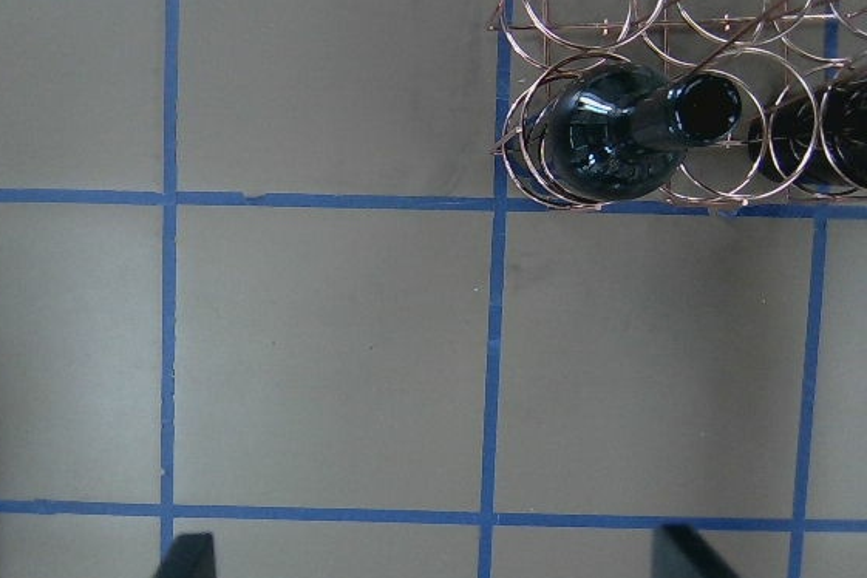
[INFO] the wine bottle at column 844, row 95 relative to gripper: 25.1 centimeters to the right; 14.0 centimeters up; 25.3 centimeters forward
